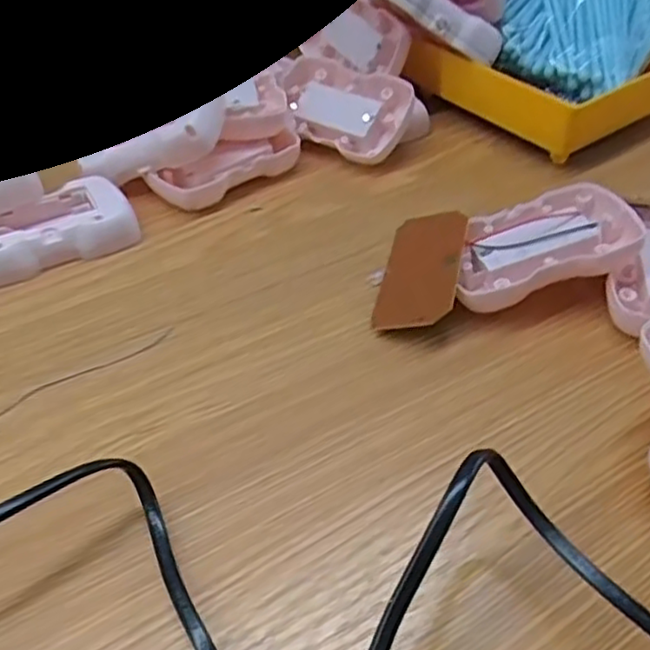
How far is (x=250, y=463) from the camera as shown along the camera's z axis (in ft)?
0.856

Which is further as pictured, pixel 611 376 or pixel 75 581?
pixel 611 376

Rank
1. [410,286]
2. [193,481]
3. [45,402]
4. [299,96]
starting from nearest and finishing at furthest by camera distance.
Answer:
[193,481]
[45,402]
[410,286]
[299,96]

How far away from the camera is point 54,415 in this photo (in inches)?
10.82

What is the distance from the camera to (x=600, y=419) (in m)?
0.276

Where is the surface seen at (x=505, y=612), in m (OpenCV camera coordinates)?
(0.057, 0.090, 0.217)

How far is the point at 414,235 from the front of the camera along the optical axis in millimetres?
338

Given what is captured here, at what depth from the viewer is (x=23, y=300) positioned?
32.6 cm

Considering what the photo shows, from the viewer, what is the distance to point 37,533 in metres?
0.237

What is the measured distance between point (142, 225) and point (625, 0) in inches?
13.23

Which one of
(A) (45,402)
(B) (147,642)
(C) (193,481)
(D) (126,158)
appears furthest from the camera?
(D) (126,158)

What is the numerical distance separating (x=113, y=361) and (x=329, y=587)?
137 millimetres

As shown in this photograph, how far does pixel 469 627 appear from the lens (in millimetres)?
214

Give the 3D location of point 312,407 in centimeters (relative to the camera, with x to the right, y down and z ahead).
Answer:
(-0.5, 3.4, 28.4)

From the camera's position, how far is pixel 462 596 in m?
0.221

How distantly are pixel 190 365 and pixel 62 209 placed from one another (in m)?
0.132

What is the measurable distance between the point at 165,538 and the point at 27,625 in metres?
0.048

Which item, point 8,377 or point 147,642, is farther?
point 8,377

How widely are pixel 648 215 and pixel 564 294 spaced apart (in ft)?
0.230

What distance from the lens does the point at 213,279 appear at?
33.6 cm

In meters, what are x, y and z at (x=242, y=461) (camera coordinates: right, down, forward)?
(-0.031, 0.052, 0.261)

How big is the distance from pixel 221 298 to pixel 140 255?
55mm

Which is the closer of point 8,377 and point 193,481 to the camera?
point 193,481
